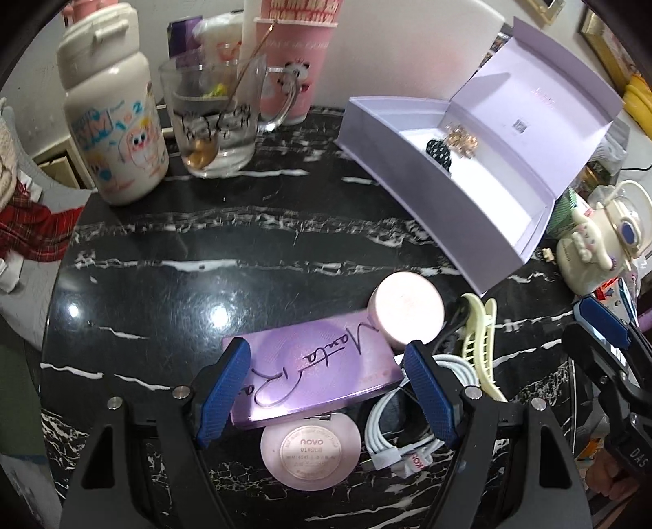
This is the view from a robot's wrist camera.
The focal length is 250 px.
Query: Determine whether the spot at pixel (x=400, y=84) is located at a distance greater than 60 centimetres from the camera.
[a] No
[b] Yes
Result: a
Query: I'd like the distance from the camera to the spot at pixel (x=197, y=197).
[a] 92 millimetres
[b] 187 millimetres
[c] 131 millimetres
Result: b
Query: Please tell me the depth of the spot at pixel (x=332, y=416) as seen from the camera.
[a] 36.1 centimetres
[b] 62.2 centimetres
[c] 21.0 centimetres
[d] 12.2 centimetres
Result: d
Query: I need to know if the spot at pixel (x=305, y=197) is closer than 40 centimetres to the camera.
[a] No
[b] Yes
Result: b
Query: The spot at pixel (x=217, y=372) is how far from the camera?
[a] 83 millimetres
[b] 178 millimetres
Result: a
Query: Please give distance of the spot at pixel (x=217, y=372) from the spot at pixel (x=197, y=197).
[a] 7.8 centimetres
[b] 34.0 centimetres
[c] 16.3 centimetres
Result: c
